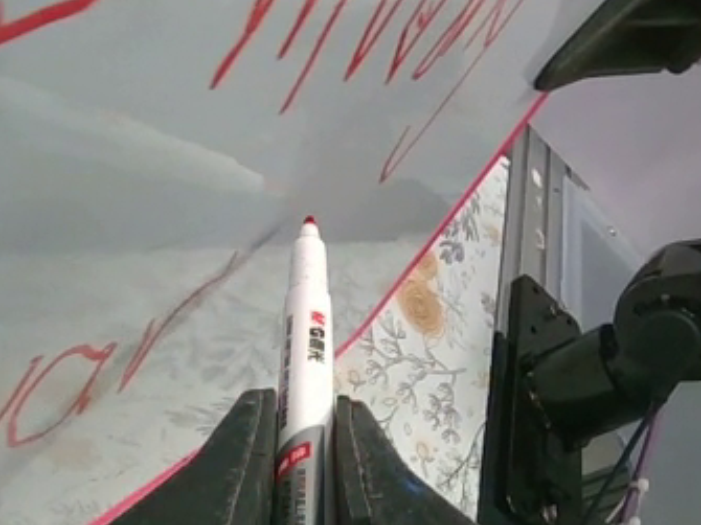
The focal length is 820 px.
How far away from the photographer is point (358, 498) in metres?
0.093

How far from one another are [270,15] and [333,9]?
0.018 meters

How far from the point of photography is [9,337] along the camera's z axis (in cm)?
13.5

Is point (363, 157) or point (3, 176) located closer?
point (3, 176)

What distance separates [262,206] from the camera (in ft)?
0.603

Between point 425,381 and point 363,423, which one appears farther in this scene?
point 425,381

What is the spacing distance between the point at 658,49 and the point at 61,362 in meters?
0.277

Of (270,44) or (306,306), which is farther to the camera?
(306,306)

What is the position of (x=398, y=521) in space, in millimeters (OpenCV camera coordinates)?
(5, 27, 86)

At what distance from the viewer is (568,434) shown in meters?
0.509

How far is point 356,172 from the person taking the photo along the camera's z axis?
0.723 feet

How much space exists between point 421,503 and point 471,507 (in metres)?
0.365

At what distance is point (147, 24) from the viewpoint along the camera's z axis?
4.18 inches

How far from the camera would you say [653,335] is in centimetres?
44.8

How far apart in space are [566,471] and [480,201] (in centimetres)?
21.1

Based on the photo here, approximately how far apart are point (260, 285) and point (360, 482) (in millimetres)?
136

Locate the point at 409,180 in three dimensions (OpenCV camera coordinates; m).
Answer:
(0.019, -0.026, 0.269)

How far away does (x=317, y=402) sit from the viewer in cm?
13.7

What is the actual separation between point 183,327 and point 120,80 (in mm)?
102

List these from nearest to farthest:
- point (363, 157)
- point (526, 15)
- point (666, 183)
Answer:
point (363, 157)
point (526, 15)
point (666, 183)

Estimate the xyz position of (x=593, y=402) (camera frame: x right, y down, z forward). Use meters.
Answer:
(0.145, 0.084, 0.491)

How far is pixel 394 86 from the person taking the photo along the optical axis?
19.5 centimetres

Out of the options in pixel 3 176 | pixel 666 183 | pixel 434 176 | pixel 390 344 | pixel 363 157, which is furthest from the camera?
pixel 666 183
